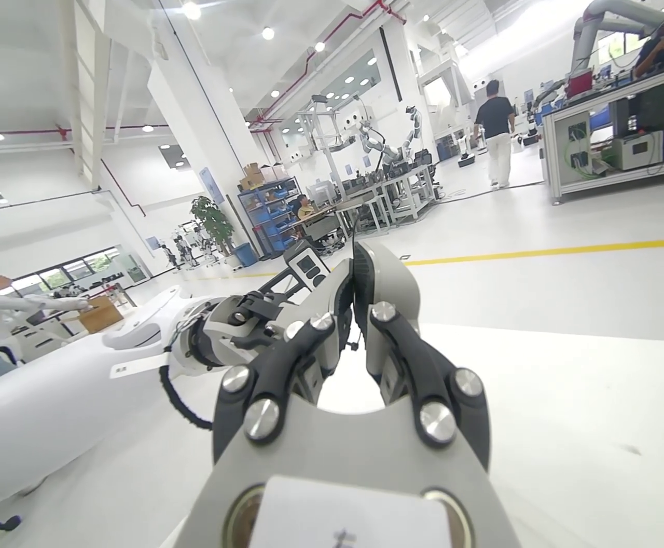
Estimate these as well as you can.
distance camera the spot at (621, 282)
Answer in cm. The depth is 136.0 cm.
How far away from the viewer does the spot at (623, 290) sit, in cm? I'd estimate 130.8 cm.
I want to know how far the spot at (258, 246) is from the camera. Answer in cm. That's 543.7 cm.
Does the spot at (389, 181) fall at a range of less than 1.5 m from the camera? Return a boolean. False
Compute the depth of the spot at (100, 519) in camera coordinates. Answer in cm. Its depth is about 118.8 cm.
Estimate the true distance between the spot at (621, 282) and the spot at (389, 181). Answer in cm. My estimate is 292.9 cm.
